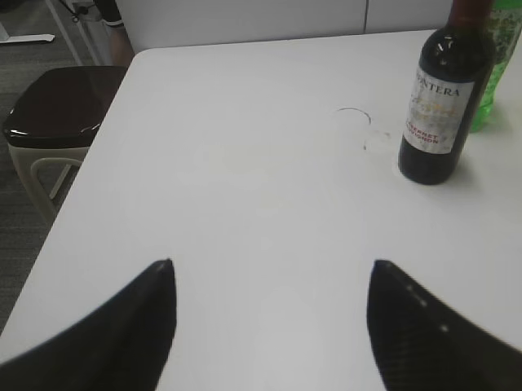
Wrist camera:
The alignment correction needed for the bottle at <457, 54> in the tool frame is 15 centimeters right and 6 centimeters up.
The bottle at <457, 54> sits 29 centimeters from the gripper's fingertips.
